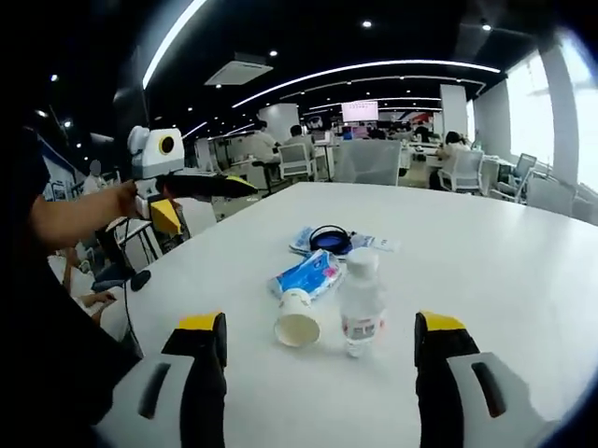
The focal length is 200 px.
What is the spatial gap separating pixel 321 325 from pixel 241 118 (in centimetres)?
627.7

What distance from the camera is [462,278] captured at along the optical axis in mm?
348

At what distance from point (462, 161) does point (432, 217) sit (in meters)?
1.919

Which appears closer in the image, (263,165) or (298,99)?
(263,165)

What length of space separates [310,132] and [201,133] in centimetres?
397.0

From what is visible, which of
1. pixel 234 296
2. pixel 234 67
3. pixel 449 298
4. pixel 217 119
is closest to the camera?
pixel 449 298

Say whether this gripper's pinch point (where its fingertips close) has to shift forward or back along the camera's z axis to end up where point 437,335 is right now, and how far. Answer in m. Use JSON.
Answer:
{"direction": "back", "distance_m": 0.056}

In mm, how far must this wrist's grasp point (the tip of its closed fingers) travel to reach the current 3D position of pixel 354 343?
156

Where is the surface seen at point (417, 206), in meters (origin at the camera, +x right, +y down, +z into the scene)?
(0.422, -0.088, 0.738)

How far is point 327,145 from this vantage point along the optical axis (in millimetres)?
3530

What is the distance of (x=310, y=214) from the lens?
31.26 inches

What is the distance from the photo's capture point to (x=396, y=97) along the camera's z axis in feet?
15.091

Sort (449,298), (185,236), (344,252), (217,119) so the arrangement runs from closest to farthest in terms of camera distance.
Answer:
(449,298), (344,252), (185,236), (217,119)

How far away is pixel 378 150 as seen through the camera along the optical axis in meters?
1.102

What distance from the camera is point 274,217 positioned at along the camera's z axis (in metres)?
0.821

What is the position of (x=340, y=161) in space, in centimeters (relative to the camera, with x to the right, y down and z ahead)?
(17.6, -46.2, 129.8)

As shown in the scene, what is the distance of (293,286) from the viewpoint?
1.260ft

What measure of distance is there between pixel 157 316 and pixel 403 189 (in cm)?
115.0

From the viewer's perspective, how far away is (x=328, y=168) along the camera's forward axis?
3956mm

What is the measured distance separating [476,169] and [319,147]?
9.620ft

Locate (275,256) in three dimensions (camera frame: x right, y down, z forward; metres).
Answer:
(-0.112, 0.079, 0.545)

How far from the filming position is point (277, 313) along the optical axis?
14.13 inches

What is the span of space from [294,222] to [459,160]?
2229mm

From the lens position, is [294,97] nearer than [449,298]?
No

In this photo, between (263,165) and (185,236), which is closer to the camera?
(185,236)

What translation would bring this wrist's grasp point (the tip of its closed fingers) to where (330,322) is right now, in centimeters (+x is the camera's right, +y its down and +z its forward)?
(1.6, 11.4, 19.8)

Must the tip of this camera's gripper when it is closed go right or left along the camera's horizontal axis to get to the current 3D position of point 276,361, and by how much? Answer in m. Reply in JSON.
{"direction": "left", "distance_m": 0.074}
